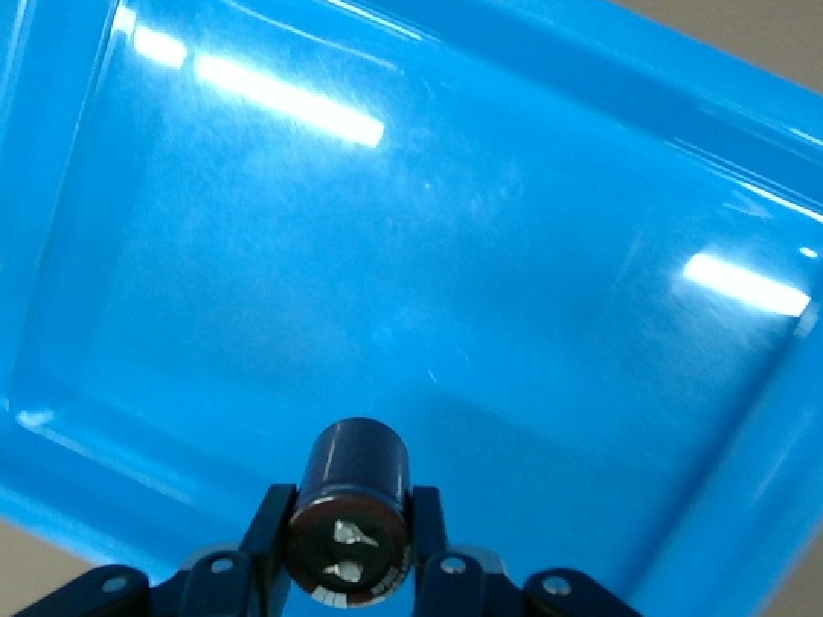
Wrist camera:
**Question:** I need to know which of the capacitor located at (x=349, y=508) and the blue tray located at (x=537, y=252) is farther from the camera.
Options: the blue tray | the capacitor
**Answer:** the blue tray

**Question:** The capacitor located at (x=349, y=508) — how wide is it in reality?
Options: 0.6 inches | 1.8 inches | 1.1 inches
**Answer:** 1.1 inches

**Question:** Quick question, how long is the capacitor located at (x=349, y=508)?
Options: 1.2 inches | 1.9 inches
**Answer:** 1.9 inches

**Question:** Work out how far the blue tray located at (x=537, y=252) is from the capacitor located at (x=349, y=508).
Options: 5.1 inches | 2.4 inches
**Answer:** 5.1 inches

